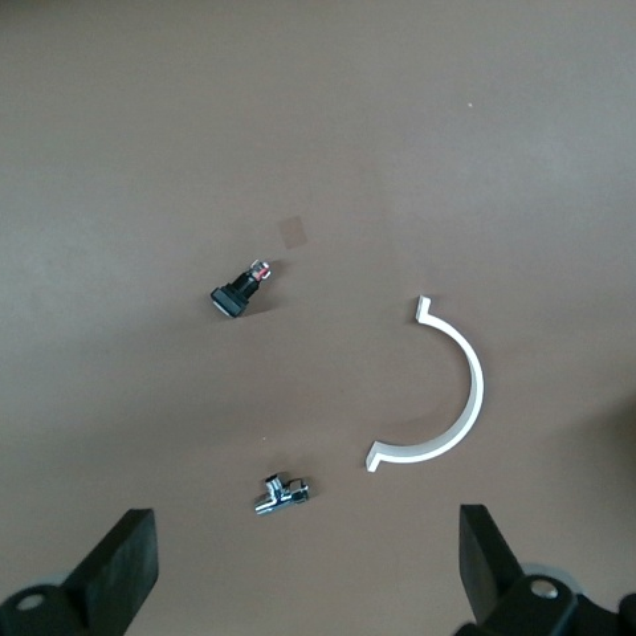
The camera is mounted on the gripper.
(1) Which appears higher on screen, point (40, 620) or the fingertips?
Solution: the fingertips
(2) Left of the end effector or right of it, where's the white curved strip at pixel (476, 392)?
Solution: right
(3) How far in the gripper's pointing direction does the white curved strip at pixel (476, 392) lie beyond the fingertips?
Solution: 14.5 inches
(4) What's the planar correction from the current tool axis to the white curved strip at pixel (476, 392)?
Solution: 5.8 inches right; 1.7 inches down
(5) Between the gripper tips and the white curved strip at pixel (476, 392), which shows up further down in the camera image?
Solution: the gripper tips
